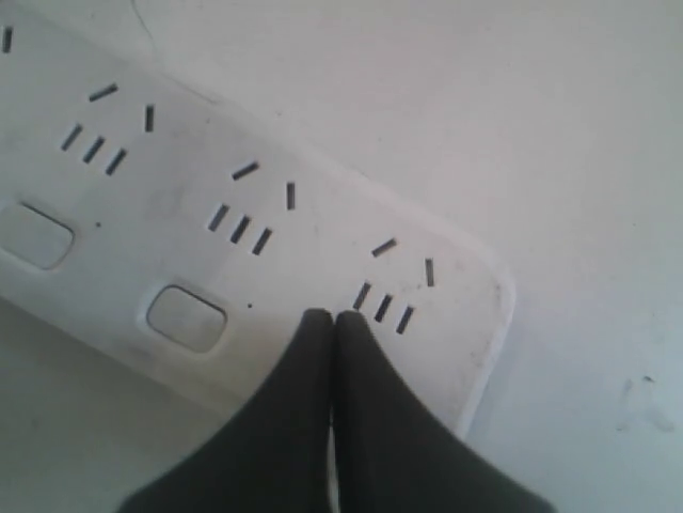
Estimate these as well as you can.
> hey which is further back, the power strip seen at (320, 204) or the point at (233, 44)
point at (233, 44)
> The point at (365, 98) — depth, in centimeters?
17.7
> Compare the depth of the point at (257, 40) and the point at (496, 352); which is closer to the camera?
point at (496, 352)
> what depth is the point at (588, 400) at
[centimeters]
15.0
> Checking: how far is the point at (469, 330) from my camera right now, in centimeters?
14.7
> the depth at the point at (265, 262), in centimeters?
14.5
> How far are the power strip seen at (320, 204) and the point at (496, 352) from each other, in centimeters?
6.5
